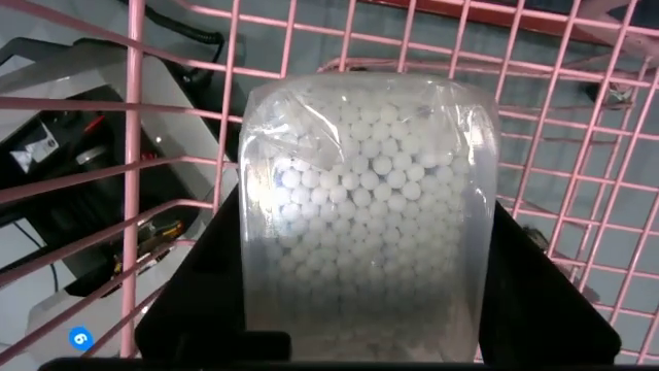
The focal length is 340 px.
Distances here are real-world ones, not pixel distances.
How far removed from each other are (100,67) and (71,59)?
6.1 centimetres

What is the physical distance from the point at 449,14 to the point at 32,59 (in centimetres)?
77.3

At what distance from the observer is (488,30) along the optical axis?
66.9cm

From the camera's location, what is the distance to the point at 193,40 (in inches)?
26.86

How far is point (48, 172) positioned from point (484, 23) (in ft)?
2.974

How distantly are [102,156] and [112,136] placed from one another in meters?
0.039

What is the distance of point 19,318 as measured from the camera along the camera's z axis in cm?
96.6

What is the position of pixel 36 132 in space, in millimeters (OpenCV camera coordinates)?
(-563, -104, 644)

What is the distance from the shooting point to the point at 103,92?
0.583m

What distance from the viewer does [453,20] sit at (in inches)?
26.56

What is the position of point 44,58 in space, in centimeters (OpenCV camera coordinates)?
(-50.5, -22.8, 59.4)

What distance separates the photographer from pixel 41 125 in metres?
0.639

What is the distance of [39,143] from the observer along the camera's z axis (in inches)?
25.59

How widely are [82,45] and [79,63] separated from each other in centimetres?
3.3

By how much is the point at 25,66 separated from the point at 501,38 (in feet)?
2.931

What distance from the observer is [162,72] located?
1.806 ft

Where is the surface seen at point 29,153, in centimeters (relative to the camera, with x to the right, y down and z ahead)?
(-58.9, -6.6, 65.8)

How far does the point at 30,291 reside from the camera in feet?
3.062
